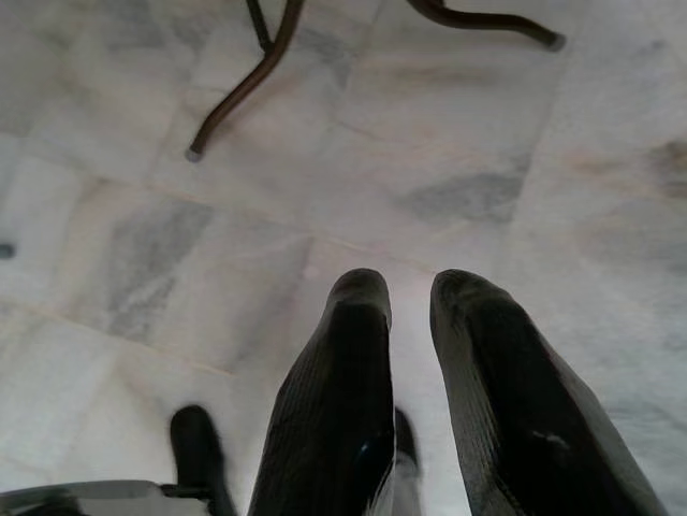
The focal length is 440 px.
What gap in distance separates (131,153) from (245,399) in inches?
19.98

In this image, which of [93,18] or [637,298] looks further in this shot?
[93,18]

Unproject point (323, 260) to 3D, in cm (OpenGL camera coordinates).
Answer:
(-3.4, -1.3, -69.1)

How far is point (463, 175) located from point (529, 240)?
144mm

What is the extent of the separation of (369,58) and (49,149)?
648 millimetres

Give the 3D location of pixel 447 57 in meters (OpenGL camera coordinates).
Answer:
(0.180, 0.345, -0.763)

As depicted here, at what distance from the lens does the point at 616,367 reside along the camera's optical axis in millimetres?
614

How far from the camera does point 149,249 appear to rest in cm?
74.1

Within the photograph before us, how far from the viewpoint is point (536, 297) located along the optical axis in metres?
0.644

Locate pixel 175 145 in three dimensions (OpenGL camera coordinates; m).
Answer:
(-0.315, 0.198, -0.798)

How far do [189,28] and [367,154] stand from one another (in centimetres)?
46.4

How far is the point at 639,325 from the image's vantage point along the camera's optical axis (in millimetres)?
622

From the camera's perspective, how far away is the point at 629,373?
0.610m

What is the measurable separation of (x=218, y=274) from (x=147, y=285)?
5.00 inches

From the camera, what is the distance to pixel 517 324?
0.227 ft

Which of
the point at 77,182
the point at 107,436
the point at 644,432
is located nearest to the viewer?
the point at 644,432

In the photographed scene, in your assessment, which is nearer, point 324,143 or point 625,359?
point 625,359

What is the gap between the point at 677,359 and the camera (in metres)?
0.607

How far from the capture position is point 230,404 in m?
0.659

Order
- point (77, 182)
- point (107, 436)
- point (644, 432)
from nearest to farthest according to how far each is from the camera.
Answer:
point (644, 432), point (107, 436), point (77, 182)

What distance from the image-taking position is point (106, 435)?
0.677 metres

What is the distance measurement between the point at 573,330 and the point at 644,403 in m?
0.131

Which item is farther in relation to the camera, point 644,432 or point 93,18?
point 93,18
